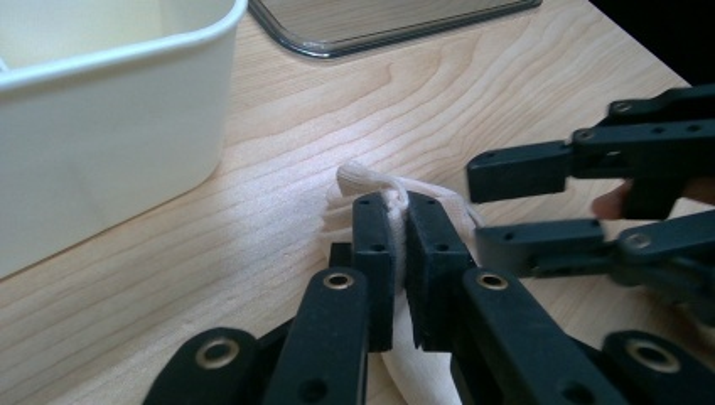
Which is closer: pixel 209,205, pixel 144,183? Answer in a sentence.
Answer: Measured from the camera, the closer of pixel 209,205 and pixel 144,183 is pixel 144,183.
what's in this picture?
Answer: A black gripper pinches a pale cloth on a light wood-grain table, with a second black gripper to the right, a white plastic container on the left and a clear-edged flat item at the top.
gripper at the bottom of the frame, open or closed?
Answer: It's closed on some fabric.
Is pixel 95,59 further back in the scene than the cloth at 363,179?
Answer: no
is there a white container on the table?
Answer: Yes, there's a white container at the left.
How far back from the lens is pixel 564,216? Answer in a sentence.
Answer: The camera depth at pixel 564,216 is 214 mm.
Please estimate how far pixel 209,205 lies from the cloth at 363,179. Tell me briefly.
Answer: Straight-line distance, pixel 209,205 to the cloth at 363,179: 65 mm.
